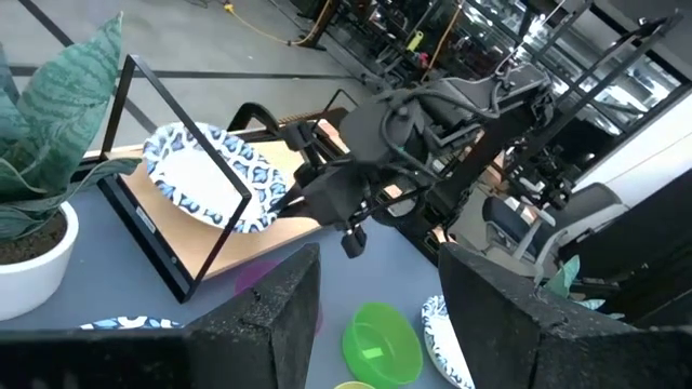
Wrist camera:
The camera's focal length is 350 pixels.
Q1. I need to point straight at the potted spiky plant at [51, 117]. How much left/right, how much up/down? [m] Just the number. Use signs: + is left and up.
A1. 0.232, 0.024

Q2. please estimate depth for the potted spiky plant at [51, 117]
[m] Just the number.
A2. 0.257

